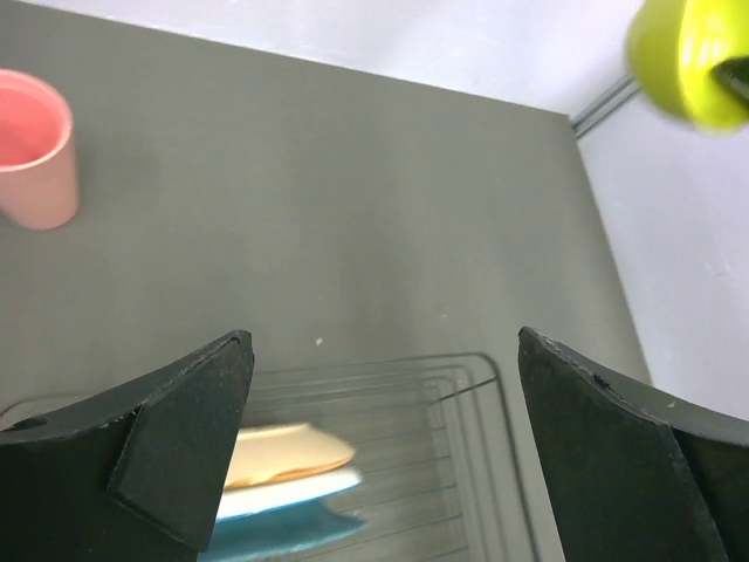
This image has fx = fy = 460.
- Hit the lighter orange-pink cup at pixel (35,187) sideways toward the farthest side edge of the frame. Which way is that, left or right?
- right
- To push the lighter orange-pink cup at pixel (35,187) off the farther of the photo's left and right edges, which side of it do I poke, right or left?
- left
